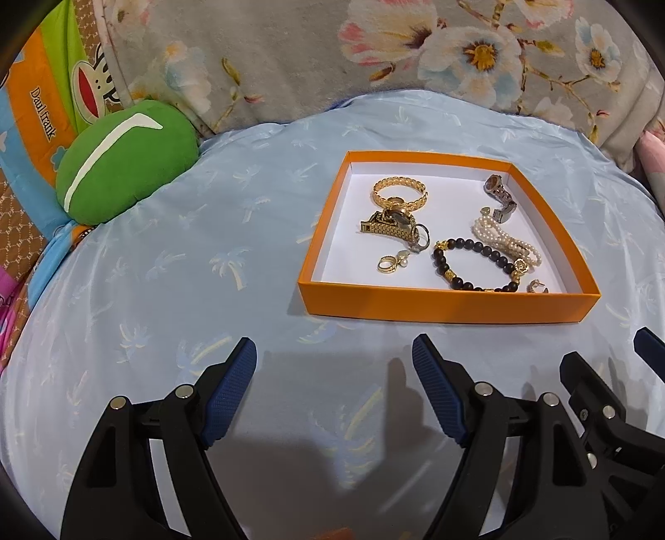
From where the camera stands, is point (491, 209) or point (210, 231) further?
point (210, 231)

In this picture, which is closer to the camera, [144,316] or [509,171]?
[144,316]

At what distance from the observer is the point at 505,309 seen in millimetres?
122

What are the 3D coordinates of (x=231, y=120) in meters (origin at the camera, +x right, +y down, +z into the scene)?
(-0.219, -0.325, 0.455)

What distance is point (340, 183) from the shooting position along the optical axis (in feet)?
0.793

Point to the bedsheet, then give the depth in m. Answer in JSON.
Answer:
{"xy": [166, 258], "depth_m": 0.229}

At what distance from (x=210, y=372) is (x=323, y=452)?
69 mm

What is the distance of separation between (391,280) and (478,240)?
0.092 metres

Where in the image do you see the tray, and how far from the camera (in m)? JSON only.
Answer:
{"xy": [447, 306], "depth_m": 0.130}

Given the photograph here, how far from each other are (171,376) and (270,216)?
6.98 inches

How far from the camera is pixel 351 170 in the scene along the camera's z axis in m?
0.288

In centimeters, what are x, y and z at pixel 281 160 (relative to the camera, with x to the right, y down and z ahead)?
(-7.3, -15.5, 33.5)

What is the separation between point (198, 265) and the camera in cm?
21.3

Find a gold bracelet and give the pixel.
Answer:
(400, 192)

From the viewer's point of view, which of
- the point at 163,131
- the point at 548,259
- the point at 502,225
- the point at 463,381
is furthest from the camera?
the point at 163,131

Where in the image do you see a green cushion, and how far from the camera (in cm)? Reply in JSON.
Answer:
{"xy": [125, 162], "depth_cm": 34.1}

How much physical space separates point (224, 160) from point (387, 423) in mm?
419

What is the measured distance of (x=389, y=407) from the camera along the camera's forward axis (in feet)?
0.375

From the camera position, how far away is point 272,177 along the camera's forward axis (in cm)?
31.0

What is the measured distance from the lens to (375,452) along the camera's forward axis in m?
0.098

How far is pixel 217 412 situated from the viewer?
0.217ft

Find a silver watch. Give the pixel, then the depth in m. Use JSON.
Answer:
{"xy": [501, 195], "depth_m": 0.225}
